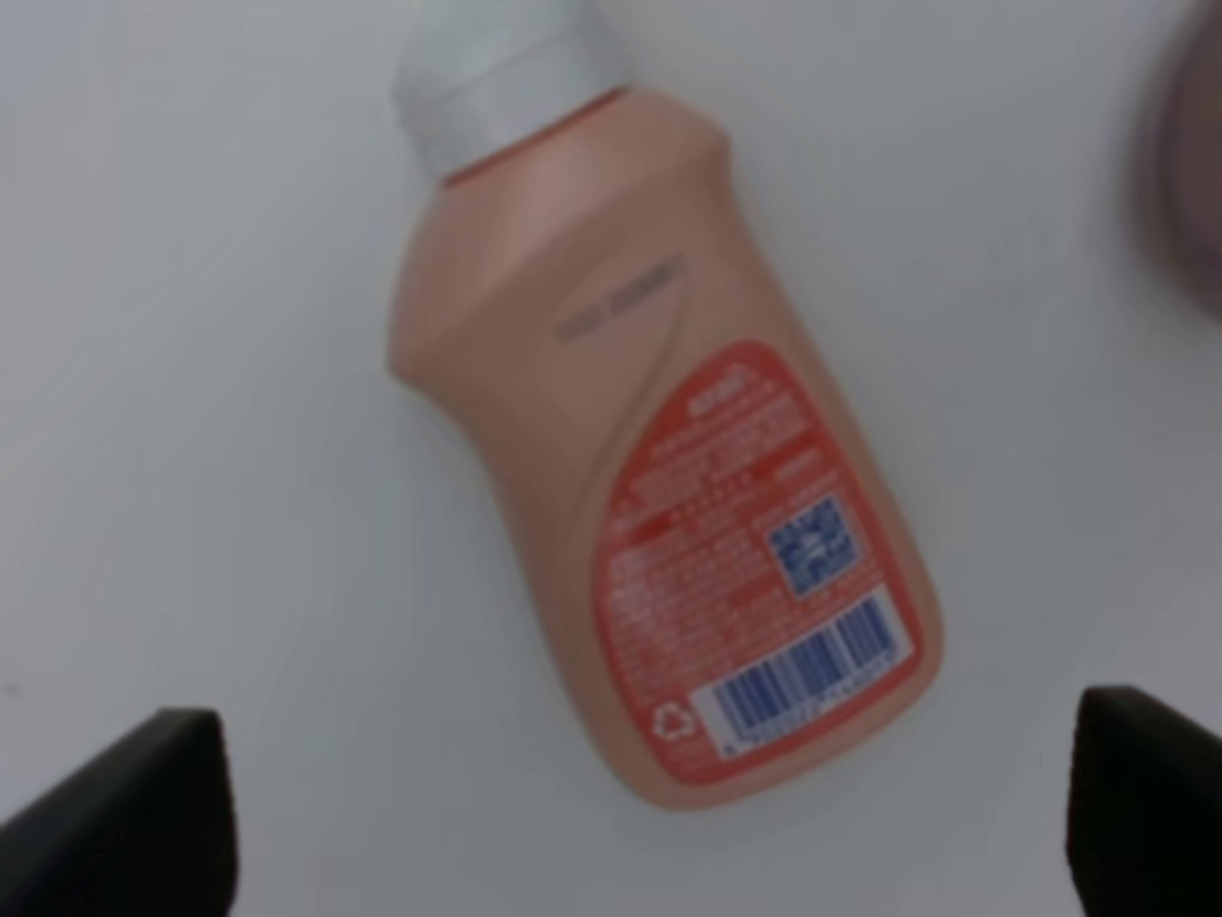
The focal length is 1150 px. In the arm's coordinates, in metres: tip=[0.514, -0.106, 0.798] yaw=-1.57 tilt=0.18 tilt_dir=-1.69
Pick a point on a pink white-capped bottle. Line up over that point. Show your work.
Pink white-capped bottle: at (667, 514)
Going straight down, the gripper lands at: (593, 591)
Offset right in the picture ≈ 0.009 m
Offset up in the picture ≈ 0.011 m
Picture right, in the arm's axes = (cos(yaw), sin(yaw)) = (cos(-1.57), sin(-1.57)) = (0.001, -1.000)
Picture up, in the arm's axes = (-sin(yaw), cos(yaw)) = (1.000, 0.001)
Move = offset right × picture right + offset up × picture up = 0.009 × (0.001, -1.000) + 0.011 × (1.000, 0.001) = (0.011, -0.009) m
Goal = tip + move = (0.514, -0.106) + (0.011, -0.009) = (0.525, -0.115) m
Distance to move = √(0.011² + (-0.009)²) = 0.014 m
Lined up before the move (within 0.02 m)? 0.014 < 0.02, so yes
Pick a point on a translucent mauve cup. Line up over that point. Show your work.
Translucent mauve cup: at (1192, 174)
Going straight down, the gripper lands at: (593, 591)
Offset right in the picture ≈ 0.098 m
Offset up in the picture ≈ 0.045 m
Picture right, in the arm's axes = (cos(yaw), sin(yaw)) = (cos(-1.57), sin(-1.57)) = (0.001, -1.000)
Picture up, in the arm's axes = (-sin(yaw), cos(yaw)) = (1.000, 0.001)
Move = offset right × picture right + offset up × picture up = 0.098 × (0.001, -1.000) + 0.045 × (1.000, 0.001) = (0.045, -0.098) m
Goal = tip + move = (0.514, -0.106) + (0.045, -0.098) = (0.559, -0.204) m
Distance to move = √(0.045² + (-0.098)²) = 0.108 m
Lined up before the move (within 0.02 m)? 0.108 ≥ 0.02, so no
